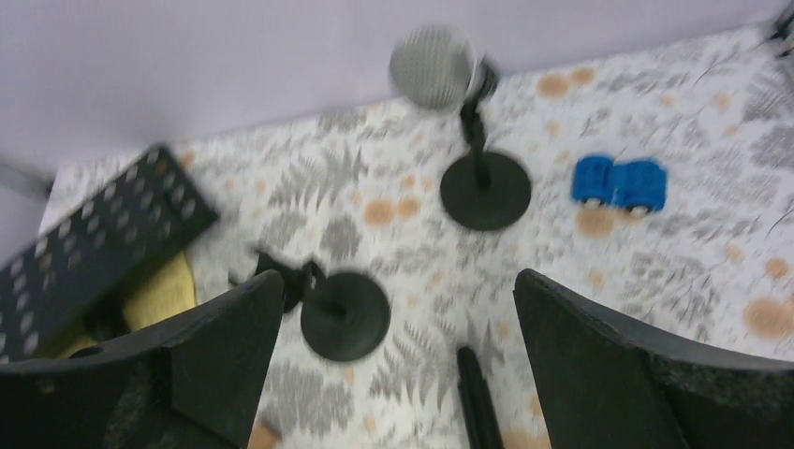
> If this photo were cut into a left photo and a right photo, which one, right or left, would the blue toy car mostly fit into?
Right.
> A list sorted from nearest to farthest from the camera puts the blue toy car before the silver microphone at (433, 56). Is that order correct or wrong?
Wrong.
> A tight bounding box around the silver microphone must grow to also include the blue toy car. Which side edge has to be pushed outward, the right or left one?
Right.
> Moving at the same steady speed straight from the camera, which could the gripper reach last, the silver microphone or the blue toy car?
The blue toy car.
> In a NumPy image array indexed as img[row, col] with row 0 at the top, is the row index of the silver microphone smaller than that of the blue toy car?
Yes.
